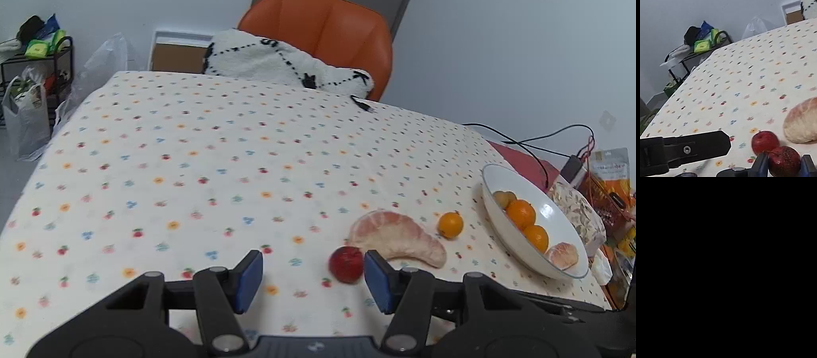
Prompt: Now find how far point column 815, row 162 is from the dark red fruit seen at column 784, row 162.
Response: ~4.8 centimeters

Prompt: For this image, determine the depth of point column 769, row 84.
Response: ~29.9 centimeters

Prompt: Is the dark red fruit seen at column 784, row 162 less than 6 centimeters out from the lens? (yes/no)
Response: no

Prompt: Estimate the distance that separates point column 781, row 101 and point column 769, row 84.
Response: ~5.0 centimeters

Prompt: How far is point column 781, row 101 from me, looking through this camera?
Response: ~25.4 centimeters

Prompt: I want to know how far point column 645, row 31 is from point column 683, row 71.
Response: ~64.6 centimeters

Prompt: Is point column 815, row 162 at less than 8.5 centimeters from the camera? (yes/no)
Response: no

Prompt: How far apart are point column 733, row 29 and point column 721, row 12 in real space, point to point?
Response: ~17.5 centimeters

